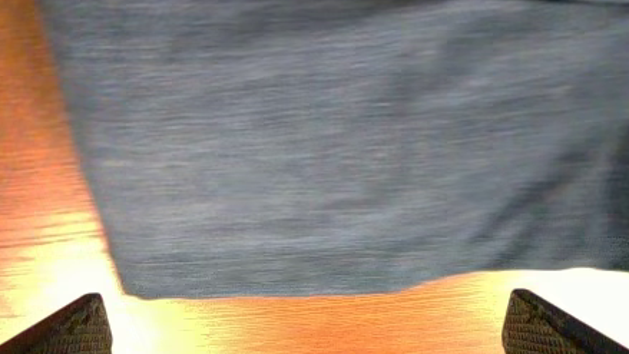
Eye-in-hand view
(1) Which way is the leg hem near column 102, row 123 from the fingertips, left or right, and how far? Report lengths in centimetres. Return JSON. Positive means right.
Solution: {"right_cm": -9.5}
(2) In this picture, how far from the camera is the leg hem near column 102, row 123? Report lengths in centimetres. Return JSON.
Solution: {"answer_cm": 21.3}
